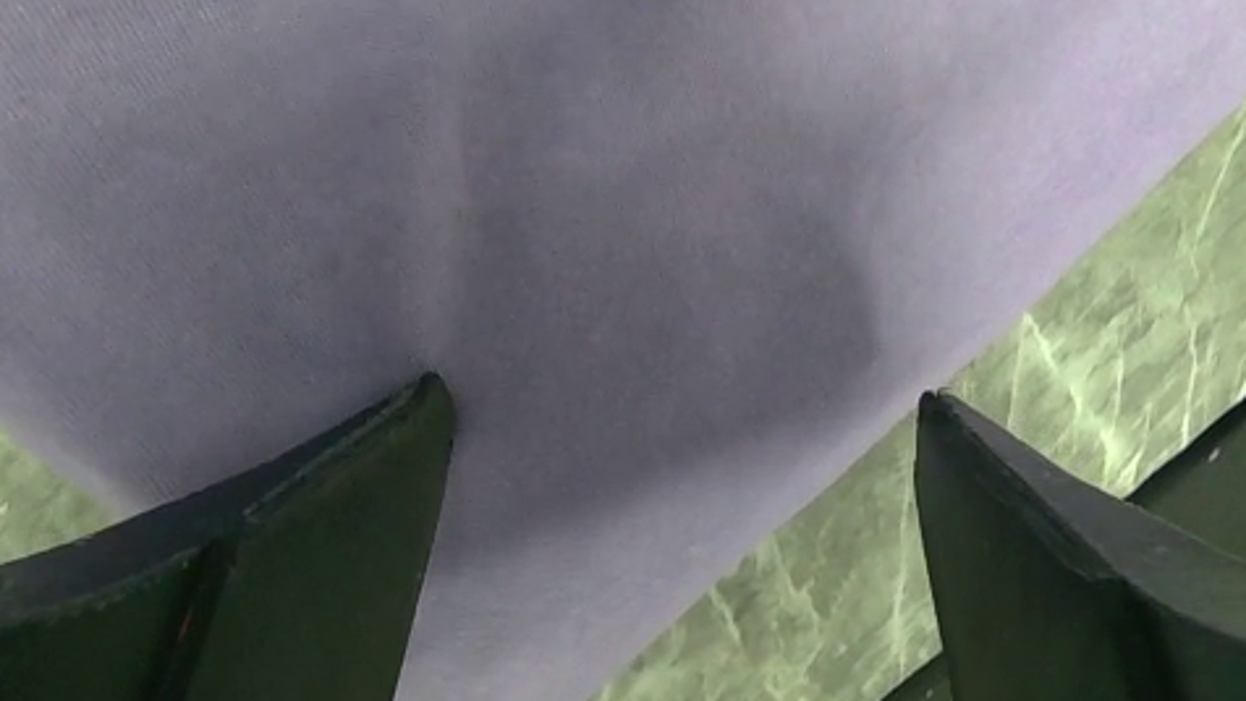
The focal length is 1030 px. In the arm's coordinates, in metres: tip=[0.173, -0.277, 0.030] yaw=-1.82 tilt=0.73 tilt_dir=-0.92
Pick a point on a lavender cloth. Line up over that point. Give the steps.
Lavender cloth: at (647, 45)
Where the gripper would land: (637, 377)
Offset right in the picture ≈ 0.001 m
Offset up in the picture ≈ 0.051 m
Picture right, in the arm's axes = (cos(yaw), sin(yaw)) = (cos(-1.82), sin(-1.82)) = (-0.247, -0.969)
Picture up, in the arm's axes = (-sin(yaw), cos(yaw)) = (0.969, -0.247)
Move = offset right × picture right + offset up × picture up = 0.001 × (-0.247, -0.969) + 0.051 × (0.969, -0.247) = (0.049, -0.014) m
Target = tip + move = (0.173, -0.277) + (0.049, -0.014) = (0.222, -0.291) m
Length of the move = √(0.049² + (-0.014)²) = 0.051 m
Lined up already (within 0.02 m)? 0.051 ≥ 0.02, so no
